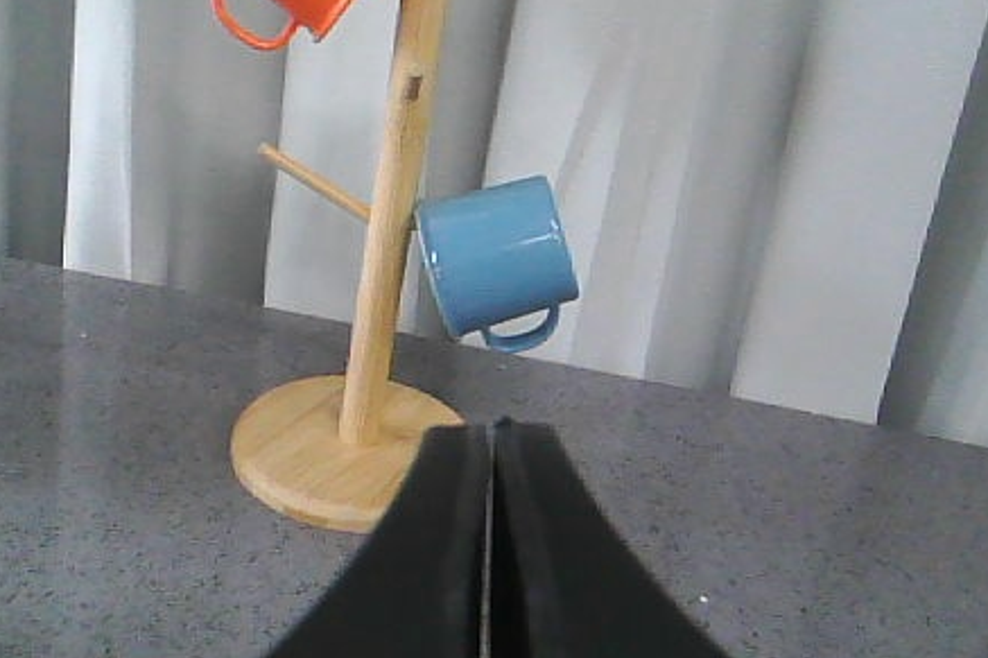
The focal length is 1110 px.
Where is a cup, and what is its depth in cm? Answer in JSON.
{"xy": [496, 249], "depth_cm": 53.4}
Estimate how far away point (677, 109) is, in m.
0.668
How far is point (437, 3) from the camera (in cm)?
50.5
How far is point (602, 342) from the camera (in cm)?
73.2
